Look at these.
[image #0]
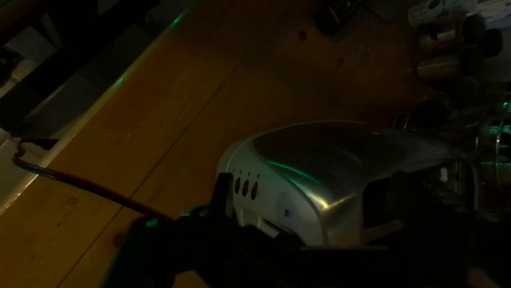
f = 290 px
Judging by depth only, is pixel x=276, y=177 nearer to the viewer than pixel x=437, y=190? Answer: yes
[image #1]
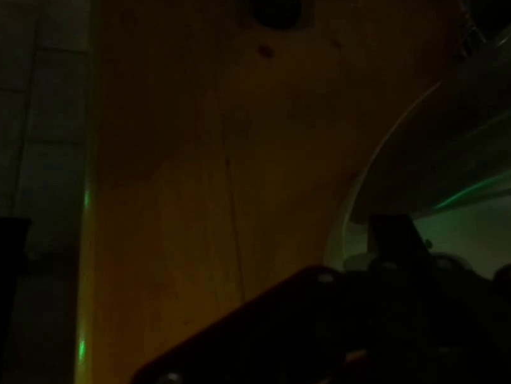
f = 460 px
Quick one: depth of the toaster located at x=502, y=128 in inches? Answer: 7.8 in
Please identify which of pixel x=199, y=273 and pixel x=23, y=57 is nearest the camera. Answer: pixel x=199, y=273
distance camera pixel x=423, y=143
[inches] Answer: 9.7 in
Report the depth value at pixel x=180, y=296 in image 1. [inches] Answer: 10.6 in
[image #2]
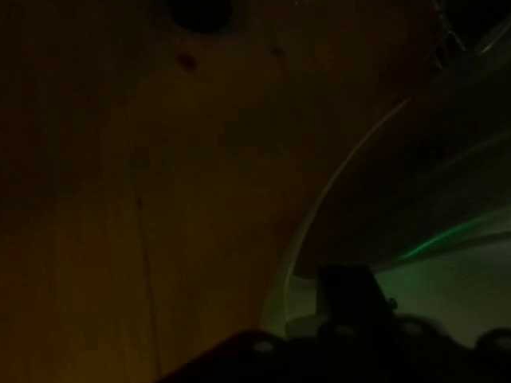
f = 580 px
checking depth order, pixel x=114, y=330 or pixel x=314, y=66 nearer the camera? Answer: pixel x=114, y=330
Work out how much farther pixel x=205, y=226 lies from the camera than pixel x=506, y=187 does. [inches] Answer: 4.9 in
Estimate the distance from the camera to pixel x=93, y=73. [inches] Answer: 13.8 in
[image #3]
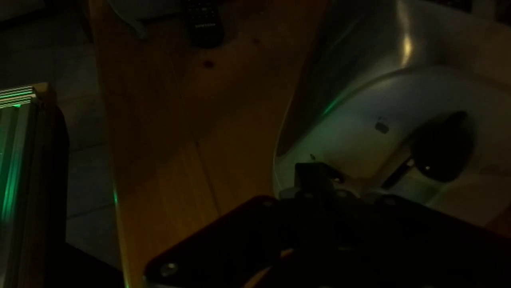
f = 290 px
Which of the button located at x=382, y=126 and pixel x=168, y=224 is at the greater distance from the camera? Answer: pixel x=168, y=224
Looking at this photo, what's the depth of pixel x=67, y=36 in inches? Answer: 65.6 in
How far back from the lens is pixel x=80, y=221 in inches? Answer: 43.8 in
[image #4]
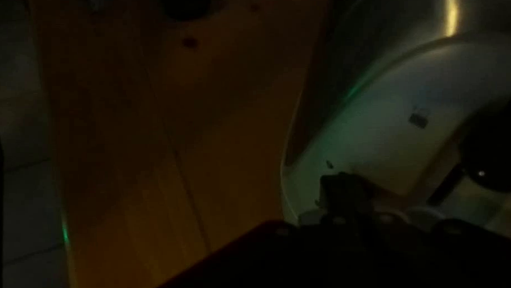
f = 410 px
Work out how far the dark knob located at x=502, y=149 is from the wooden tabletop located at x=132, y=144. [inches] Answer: 9.9 in
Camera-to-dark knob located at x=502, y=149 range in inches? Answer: 4.9 in
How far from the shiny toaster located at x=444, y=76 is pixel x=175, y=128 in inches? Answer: 8.9 in
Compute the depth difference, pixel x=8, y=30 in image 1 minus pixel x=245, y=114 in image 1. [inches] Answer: 39.7 in
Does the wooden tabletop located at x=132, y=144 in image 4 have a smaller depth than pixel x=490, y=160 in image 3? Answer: no
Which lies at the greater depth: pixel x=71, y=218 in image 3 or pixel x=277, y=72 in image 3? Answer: pixel x=71, y=218 in image 3
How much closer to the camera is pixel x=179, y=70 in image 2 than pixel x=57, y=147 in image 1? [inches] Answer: 33.1 in
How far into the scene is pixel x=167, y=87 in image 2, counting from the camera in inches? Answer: 14.5 in
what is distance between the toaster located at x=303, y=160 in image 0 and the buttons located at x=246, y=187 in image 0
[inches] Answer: 2.5 in
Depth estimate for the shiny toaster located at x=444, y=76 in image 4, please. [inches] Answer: 5.0 in
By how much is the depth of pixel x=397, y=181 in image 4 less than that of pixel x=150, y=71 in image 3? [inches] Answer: 7.6 in
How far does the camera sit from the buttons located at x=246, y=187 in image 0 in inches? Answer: 11.3 in
